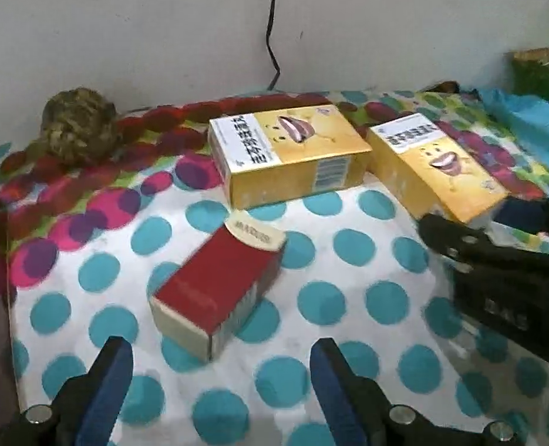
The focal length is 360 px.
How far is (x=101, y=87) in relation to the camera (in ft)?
0.786

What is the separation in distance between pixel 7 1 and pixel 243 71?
0.621ft

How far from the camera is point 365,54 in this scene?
0.935 ft

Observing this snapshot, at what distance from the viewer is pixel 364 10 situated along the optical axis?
253 mm

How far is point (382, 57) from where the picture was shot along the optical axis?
0.959 ft

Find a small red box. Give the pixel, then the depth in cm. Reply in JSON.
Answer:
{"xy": [221, 286], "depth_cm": 13.7}

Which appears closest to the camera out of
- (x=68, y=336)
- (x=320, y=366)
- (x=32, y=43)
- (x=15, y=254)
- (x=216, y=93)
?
(x=320, y=366)

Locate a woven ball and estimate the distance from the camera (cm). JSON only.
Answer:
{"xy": [78, 125], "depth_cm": 18.4}

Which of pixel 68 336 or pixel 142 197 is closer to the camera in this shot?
pixel 68 336

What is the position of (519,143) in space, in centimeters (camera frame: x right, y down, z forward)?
(24.8, -8.2, 29.5)

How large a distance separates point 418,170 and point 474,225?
0.045 meters

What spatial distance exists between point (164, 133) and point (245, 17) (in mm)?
107

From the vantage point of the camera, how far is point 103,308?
15.6cm

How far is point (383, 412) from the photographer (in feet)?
0.250

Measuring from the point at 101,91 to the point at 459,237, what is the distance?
0.259 metres

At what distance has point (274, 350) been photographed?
15.3cm

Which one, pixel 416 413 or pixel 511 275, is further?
pixel 511 275

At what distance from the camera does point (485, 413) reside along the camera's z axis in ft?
0.452

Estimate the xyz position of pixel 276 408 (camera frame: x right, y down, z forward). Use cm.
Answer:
(0.3, 7.7, 13.7)
